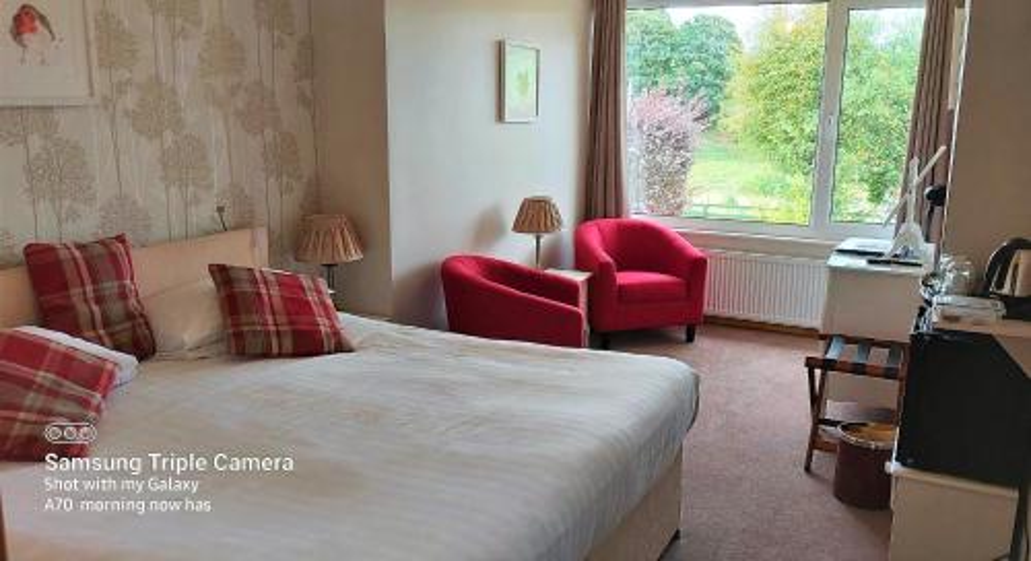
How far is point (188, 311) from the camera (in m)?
3.03
